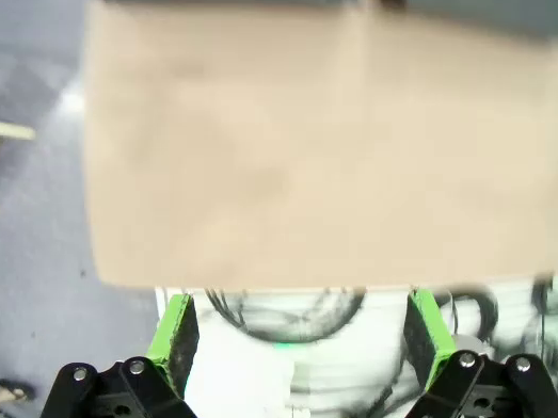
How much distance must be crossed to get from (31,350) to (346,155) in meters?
1.674

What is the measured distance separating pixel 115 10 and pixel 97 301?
123.9 centimetres

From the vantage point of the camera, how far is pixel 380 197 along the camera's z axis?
0.373 meters

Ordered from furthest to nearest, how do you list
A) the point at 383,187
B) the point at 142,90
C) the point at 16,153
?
the point at 16,153, the point at 383,187, the point at 142,90

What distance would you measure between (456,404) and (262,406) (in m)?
0.589

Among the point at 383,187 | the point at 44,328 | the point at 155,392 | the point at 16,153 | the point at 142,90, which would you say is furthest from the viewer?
the point at 44,328

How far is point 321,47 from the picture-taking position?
12.95 inches

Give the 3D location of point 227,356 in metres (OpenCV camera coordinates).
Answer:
(-0.081, 0.228, 0.561)

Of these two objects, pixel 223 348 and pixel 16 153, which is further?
pixel 16 153

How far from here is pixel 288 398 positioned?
1.913 ft

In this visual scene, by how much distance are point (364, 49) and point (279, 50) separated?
0.261 feet

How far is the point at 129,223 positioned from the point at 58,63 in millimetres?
1001

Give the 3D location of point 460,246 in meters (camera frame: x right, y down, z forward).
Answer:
(0.202, 0.043, 0.394)

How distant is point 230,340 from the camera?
1.829ft

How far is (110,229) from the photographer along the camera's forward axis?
1.225ft

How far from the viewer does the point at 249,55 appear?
0.329 meters

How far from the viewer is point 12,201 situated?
1170mm

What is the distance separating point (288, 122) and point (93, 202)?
0.700 feet

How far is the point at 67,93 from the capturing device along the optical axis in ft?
3.522

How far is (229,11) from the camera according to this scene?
317 millimetres

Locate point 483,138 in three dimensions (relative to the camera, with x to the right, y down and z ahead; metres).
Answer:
(0.214, -0.075, 0.358)

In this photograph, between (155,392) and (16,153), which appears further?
(16,153)

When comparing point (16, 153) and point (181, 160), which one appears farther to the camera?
point (16, 153)
